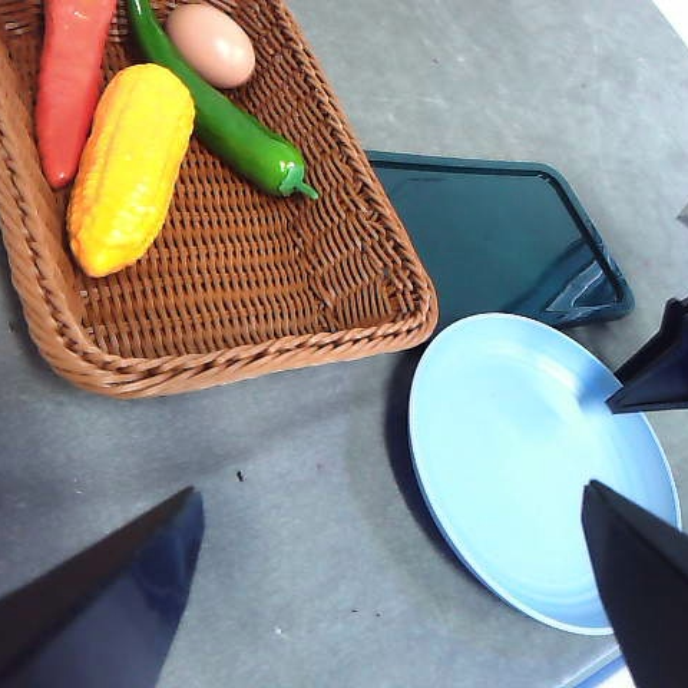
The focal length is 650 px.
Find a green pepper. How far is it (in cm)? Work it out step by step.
Pixel: (264, 156)
Edges: (132, 28), (296, 191)
Span in pixels = √((296 − 132)² + (191 − 28)²) = 231 px
Physical span ≈ 13.9 cm
Distance = focal length × physical span / span in pixels = 650 × 13.9 / 231 = 39.1 cm
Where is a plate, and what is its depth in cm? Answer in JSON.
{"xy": [513, 426], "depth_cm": 42.4}
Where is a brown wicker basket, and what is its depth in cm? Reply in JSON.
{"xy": [255, 285], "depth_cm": 37.2}
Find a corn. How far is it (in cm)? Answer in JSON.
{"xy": [134, 151], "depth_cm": 31.6}
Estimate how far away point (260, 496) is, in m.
0.320
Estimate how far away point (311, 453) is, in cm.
34.5
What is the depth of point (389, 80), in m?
0.571
